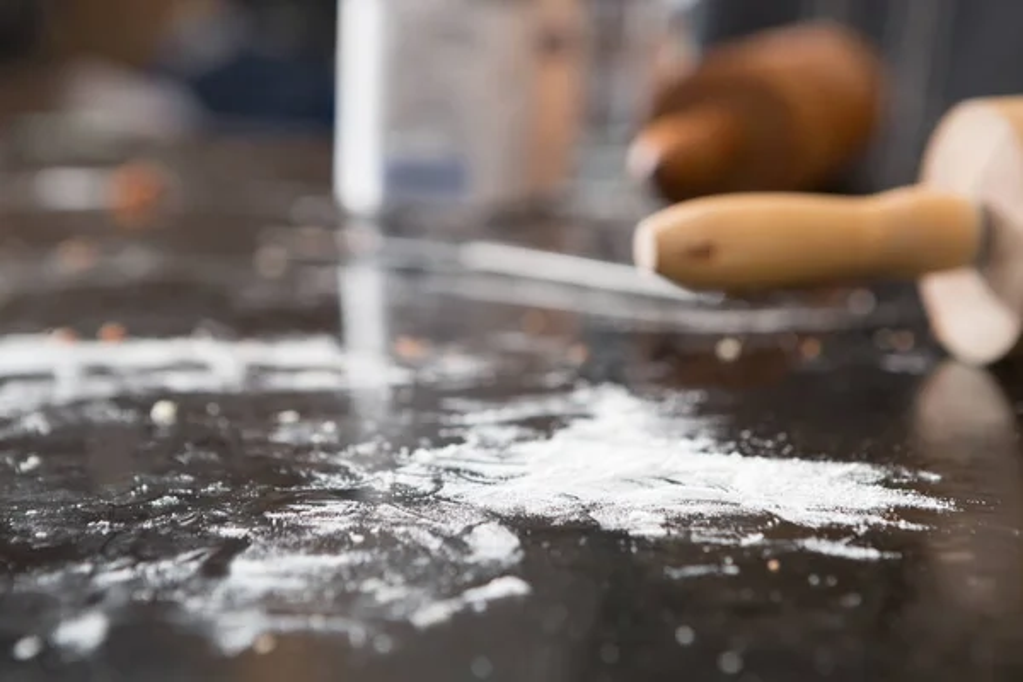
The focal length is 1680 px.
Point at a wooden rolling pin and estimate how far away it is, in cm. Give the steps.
Pixel: (764, 115)
Endpoints: (631, 169), (880, 67)
Span in the image = sqrt((880 - 631)**2 + (169 - 67)**2) = 269 px
True span ~ 11.7 cm
Distance = focal length * true span / span in the image = 1680 * 11.7 / 269 = 73.1 cm
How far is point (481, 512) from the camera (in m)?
0.378
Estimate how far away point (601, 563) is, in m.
0.356
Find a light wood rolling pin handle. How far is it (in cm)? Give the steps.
Pixel: (809, 239)
Endpoints: (635, 246), (982, 229)
Span in the image = sqrt((982 - 635)**2 + (246 - 229)**2) = 347 px
True span ~ 9.5 cm
Distance = focal length * true span / span in the image = 1680 * 9.5 / 347 = 46.0 cm
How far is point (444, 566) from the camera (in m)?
0.354
